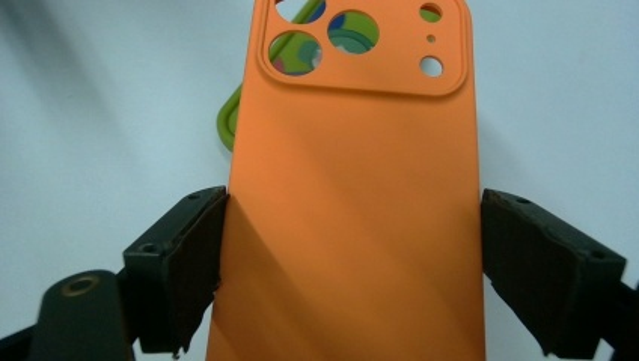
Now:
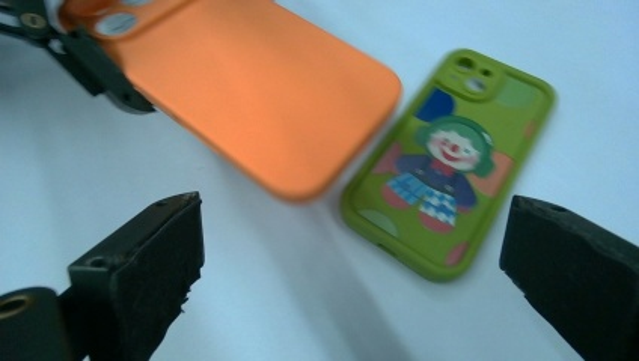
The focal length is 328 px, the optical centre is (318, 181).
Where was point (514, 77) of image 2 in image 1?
out of view
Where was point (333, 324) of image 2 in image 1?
hidden
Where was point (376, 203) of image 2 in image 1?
hidden
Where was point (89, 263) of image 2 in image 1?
on the gripper
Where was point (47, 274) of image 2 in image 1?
out of view
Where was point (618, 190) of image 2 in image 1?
[497, 100]
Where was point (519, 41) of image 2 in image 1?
out of view
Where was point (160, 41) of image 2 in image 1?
out of view
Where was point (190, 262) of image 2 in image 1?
on the gripper
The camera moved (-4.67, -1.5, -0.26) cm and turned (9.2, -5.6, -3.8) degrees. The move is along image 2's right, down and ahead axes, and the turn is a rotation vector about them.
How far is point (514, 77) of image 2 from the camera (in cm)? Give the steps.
Same point in image 1: out of view, so can't triangulate
Depth ≈ 21.3 cm
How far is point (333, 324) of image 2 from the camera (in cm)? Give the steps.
Same point in image 1: hidden, so can't triangulate
Depth ≈ 16.5 cm
